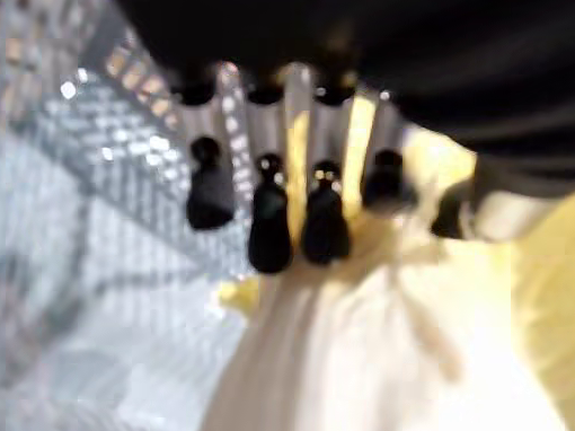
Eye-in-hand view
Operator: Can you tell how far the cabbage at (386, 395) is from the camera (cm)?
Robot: Around 6.6 cm.
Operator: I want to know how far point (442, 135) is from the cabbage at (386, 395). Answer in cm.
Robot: Around 5.1 cm.
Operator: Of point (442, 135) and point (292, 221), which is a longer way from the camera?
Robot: Point (292, 221).
